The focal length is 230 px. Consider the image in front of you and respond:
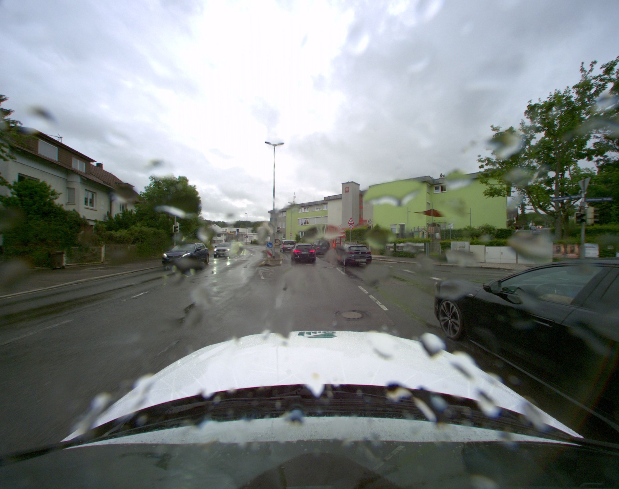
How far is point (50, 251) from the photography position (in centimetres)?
1238

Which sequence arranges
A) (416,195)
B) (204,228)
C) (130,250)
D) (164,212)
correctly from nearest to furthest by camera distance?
(130,250) < (164,212) < (416,195) < (204,228)

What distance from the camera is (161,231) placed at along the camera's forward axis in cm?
2190

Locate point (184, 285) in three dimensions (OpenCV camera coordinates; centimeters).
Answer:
(-471, 154, 847)

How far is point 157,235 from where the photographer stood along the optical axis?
21.0 m

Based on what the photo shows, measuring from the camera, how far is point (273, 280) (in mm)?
9414

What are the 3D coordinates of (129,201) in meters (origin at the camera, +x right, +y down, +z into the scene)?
(-20.79, -4.67, 26.11)

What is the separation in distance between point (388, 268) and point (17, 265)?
62.5ft

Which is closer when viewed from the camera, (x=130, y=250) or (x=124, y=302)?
(x=124, y=302)

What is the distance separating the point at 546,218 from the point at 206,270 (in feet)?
80.5

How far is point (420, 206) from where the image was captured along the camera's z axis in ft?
116

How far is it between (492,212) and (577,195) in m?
23.1

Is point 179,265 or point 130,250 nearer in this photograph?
point 179,265

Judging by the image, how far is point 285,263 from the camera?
1720 cm

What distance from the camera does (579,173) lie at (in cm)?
1343

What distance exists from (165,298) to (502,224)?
3871 cm

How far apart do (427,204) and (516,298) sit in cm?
3634

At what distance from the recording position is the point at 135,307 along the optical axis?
567 centimetres

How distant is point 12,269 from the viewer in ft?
36.8

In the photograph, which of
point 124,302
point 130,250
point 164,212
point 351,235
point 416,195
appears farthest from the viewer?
point 416,195

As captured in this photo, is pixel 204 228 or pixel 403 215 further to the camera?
pixel 204 228

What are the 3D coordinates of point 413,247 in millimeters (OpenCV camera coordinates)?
(8829, 393, 20482)

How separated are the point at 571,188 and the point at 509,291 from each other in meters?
18.7
